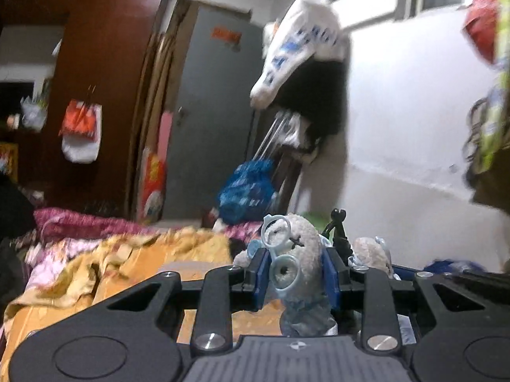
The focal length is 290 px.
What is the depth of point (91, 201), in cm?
193.7
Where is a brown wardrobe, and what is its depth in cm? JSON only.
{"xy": [109, 0], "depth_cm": 159.3}
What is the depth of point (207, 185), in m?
2.67
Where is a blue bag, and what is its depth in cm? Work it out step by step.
Location: (246, 198)
Edges: (218, 195), (274, 188)
Apparent span = √((274 - 218)² + (195 - 188)²) = 56 px
True span ≈ 33.0 cm
Distance = focal length × true span / apparent span = 290 × 33.0 / 56 = 170.9 cm
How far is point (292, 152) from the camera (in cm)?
155.7
